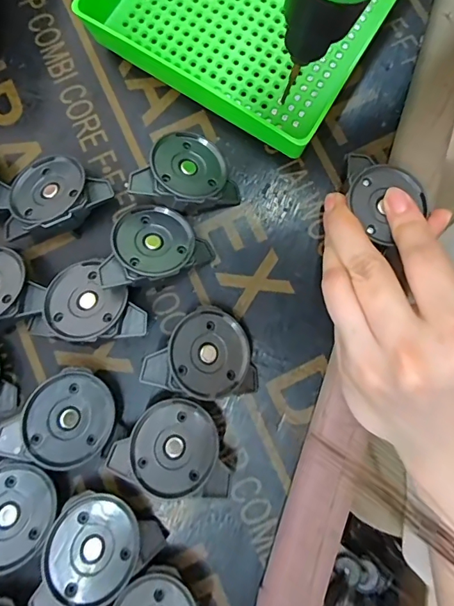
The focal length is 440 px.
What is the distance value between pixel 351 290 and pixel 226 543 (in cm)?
14.7

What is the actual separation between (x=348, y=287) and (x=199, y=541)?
0.153 metres

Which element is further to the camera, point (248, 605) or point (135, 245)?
point (248, 605)

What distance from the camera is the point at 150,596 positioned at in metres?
0.244

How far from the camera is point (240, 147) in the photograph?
0.245 meters

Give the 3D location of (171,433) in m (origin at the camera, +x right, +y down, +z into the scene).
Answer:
(-0.027, 0.060, 0.238)

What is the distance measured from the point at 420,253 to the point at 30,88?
9.49 inches

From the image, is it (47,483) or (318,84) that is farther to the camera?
(47,483)

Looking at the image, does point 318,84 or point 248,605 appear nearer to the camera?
point 318,84

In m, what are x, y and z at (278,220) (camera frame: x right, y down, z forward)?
(0.030, -0.050, 0.245)

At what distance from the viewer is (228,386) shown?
0.231 meters

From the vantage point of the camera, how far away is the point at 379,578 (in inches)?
30.49

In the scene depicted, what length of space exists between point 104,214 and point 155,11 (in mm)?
126

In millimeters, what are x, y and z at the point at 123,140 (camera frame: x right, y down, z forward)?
(-62, -99, 247)

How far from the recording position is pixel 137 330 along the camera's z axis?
233 mm

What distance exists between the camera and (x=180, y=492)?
230 mm

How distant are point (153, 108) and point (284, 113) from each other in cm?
8.0

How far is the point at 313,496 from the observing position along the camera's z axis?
24.7 centimetres

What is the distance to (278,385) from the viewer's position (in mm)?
250

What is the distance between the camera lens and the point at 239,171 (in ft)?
0.808

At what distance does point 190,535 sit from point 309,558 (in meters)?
0.061
